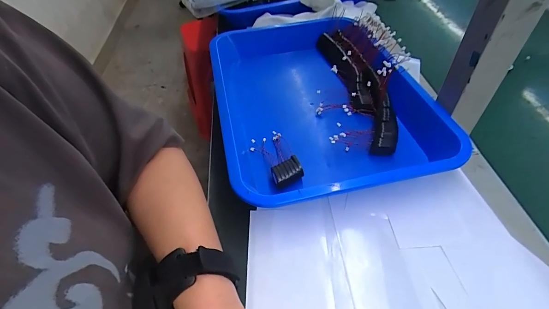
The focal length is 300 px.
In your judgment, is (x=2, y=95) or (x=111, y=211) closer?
(x=2, y=95)

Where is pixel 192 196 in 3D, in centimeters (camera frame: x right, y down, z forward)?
(-8.0, 4.1, 29.2)

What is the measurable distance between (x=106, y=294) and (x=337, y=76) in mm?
394

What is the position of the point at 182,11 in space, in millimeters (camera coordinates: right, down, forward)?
(-720, -1121, 2353)

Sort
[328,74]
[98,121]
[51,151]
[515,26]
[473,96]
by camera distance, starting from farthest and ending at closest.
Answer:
[328,74] → [473,96] → [515,26] → [98,121] → [51,151]

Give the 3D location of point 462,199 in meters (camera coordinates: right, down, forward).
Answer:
(0.203, 0.048, 0.324)

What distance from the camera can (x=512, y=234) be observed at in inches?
12.12

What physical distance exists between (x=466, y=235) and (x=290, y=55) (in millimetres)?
394

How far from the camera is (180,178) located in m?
0.30

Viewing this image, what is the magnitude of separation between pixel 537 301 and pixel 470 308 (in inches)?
2.33

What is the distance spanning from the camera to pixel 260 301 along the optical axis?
27.4 centimetres

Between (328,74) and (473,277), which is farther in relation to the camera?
(328,74)

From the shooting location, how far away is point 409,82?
0.40 meters

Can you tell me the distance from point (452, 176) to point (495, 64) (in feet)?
0.43

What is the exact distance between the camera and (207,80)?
1.19 m

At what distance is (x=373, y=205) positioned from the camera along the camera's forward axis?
13.10 inches

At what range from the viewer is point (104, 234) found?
25.3cm

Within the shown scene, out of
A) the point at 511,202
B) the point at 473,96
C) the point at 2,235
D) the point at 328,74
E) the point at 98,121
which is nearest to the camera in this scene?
the point at 2,235

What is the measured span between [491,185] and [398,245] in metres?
0.15

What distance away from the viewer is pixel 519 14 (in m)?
0.28

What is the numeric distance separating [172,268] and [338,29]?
0.47 metres

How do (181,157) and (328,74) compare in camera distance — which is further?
(328,74)

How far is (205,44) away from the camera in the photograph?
3.667 feet
